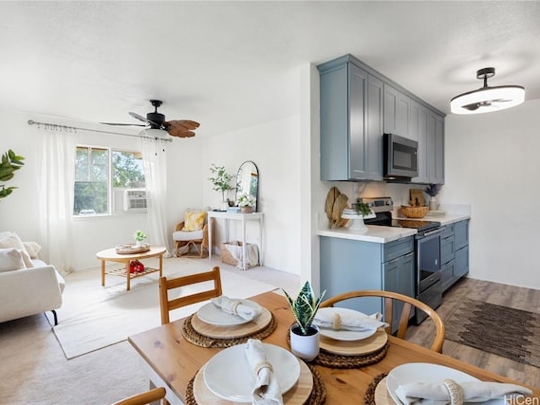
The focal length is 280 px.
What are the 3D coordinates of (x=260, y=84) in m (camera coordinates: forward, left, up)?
(3.20, 0.10, 1.33)

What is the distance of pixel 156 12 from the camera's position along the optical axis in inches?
75.2

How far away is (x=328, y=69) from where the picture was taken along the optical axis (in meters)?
2.64

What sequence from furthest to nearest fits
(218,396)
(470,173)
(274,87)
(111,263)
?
(111,263), (470,173), (274,87), (218,396)

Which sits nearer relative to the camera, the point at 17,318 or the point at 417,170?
the point at 17,318

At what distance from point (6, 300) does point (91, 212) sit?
2.73 meters

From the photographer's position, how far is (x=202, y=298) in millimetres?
1526

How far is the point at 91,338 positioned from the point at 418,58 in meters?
3.87

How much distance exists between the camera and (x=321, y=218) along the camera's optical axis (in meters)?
2.77

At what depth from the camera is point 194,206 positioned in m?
6.38

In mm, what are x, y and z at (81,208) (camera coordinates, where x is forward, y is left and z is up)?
(5001, 3250, -96)

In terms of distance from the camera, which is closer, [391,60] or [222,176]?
[391,60]

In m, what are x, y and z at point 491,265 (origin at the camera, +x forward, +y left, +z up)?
(3.98, -3.17, -0.89)

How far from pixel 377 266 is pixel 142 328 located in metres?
2.24

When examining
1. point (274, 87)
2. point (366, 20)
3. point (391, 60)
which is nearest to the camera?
point (366, 20)

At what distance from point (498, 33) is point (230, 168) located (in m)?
4.47

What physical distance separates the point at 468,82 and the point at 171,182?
5.23 metres

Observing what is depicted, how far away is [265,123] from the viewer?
4969 mm

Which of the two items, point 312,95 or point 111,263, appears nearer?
point 312,95

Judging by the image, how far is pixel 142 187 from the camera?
5670 mm

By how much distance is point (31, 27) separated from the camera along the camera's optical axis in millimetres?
2094

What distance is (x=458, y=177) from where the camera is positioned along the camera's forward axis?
4.25m

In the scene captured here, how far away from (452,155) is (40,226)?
21.1ft
